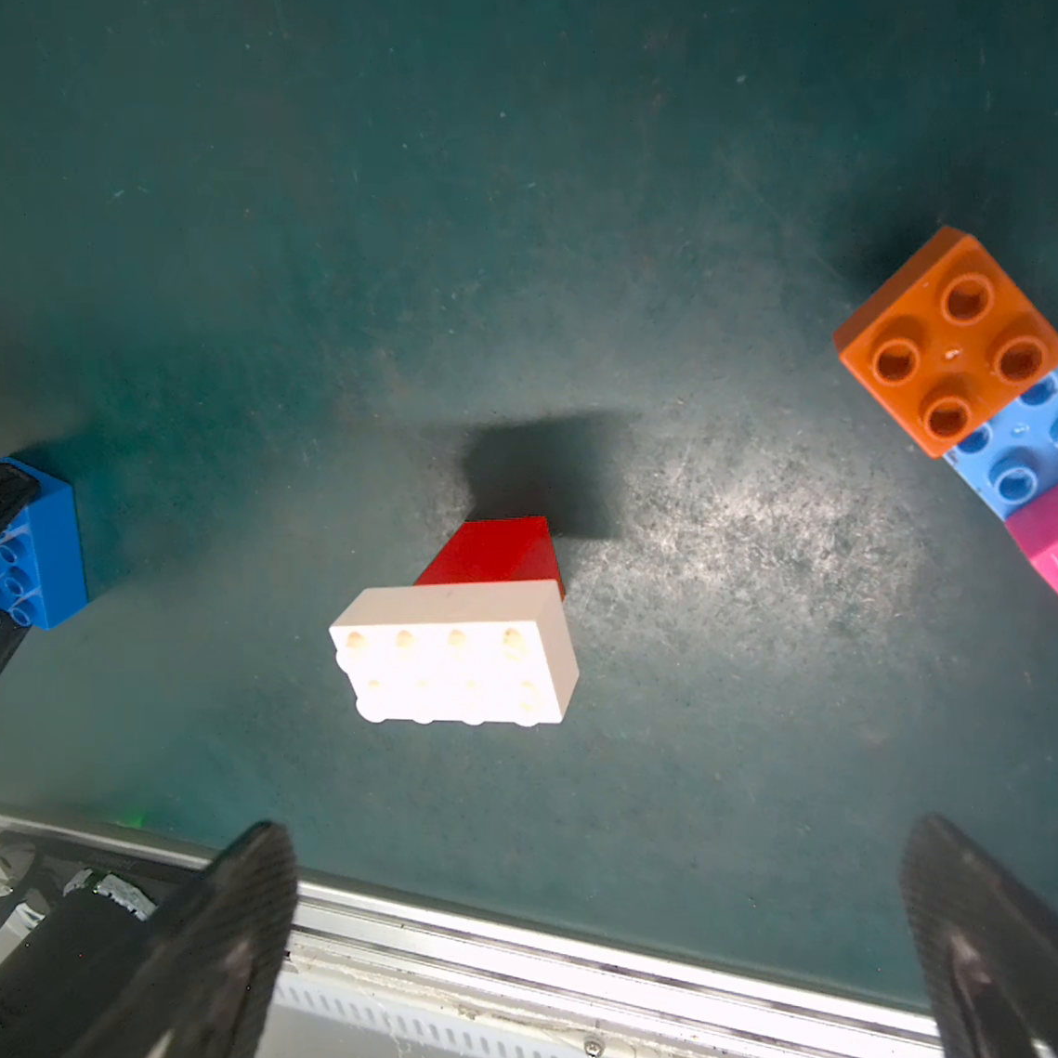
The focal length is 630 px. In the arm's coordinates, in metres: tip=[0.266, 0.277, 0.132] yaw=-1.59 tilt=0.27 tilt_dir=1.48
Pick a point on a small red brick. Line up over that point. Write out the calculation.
Small red brick: at (499, 553)
Spot straight below the gripper: (681, 509)
Offset right in the image ≈ -0.055 m
Offset up in the image ≈ -0.012 m
Image right, in the arm's axes = (cos(yaw), sin(yaw)) = (cos(-1.59), sin(-1.59)) = (-0.019, -1.000)
Image up, in the arm's axes = (-sin(yaw), cos(yaw)) = (1.000, -0.019)
Move = offset right × image right + offset up × image up = -0.055 × (-0.019, -1.000) + (-0.012) × (1.000, -0.019) = (-0.011, 0.055) m
New position = tip + move = (0.266, 0.277) + (-0.011, 0.055) = (0.255, 0.332) m
Distance to move = √((-0.011)² + 0.055²) = 0.056 m
Lined up already (within 0.02 m)? 0.056 ≥ 0.02, so no
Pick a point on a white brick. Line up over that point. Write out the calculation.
White brick: at (455, 662)
Spot straight below the gripper: (681, 509)
Offset right in the image ≈ -0.053 m
Offset up in the image ≈ -0.024 m
Image right, in the arm's axes = (cos(yaw), sin(yaw)) = (cos(-1.59), sin(-1.59)) = (-0.019, -1.000)
Image up, in the arm's axes = (-sin(yaw), cos(yaw)) = (1.000, -0.019)
Move = offset right × image right + offset up × image up = -0.053 × (-0.019, -1.000) + (-0.024) × (1.000, -0.019) = (-0.023, 0.053) m
New position = tip + move = (0.266, 0.277) + (-0.023, 0.053) = (0.243, 0.330) m
Distance to move = √((-0.023)² + 0.053²) = 0.058 m
Lined up already (within 0.02 m)? 0.058 ≥ 0.02, so no
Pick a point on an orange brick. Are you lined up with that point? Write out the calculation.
Orange brick: at (952, 346)
Spot straight below the gripper: (681, 509)
Offset right in the image ≈ 0.055 m
Offset up in the image ≈ 0.060 m
Image right, in the arm's axes = (cos(yaw), sin(yaw)) = (cos(-1.59), sin(-1.59)) = (-0.019, -1.000)
Image up, in the arm's axes = (-sin(yaw), cos(yaw)) = (1.000, -0.019)
Move = offset right × image right + offset up × image up = 0.055 × (-0.019, -1.000) + 0.060 × (1.000, -0.019) = (0.059, -0.056) m
New position = tip + move = (0.266, 0.277) + (0.059, -0.056) = (0.325, 0.221) m
Distance to move = √(0.059² + (-0.056)²) = 0.081 m
Lined up (within 0.02 m)? 0.081 ≥ 0.02, so no
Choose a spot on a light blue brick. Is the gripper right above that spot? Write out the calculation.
Light blue brick: at (1039, 442)
Spot straight below the gripper: (681, 509)
Offset right in the image ≈ 0.085 m
Offset up in the image ≈ 0.037 m
Image right, in the arm's axes = (cos(yaw), sin(yaw)) = (cos(-1.59), sin(-1.59)) = (-0.019, -1.000)
Image up, in the arm's axes = (-sin(yaw), cos(yaw)) = (1.000, -0.019)
Move = offset right × image right + offset up × image up = 0.085 × (-0.019, -1.000) + 0.037 × (1.000, -0.019) = (0.035, -0.086) m
New position = tip + move = (0.266, 0.277) + (0.035, -0.086) = (0.301, 0.191) m
Distance to move = √(0.035² + (-0.086)²) = 0.093 m
Lined up (within 0.02 m)? 0.093 ≥ 0.02, so no
